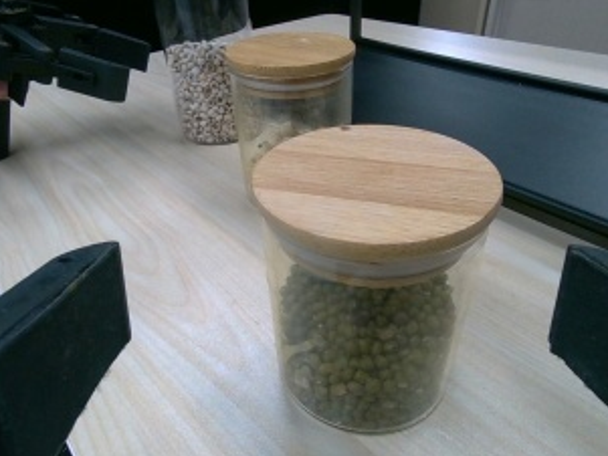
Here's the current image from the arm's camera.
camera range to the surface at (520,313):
21.2 centimeters.
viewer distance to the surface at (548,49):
57.1 centimeters.
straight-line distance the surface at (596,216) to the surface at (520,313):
8.9 centimeters.
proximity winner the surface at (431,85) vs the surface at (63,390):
The surface at (63,390).
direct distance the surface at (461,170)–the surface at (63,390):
11.8 centimeters.
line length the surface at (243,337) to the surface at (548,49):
57.7 centimeters.
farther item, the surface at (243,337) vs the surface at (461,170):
The surface at (243,337).
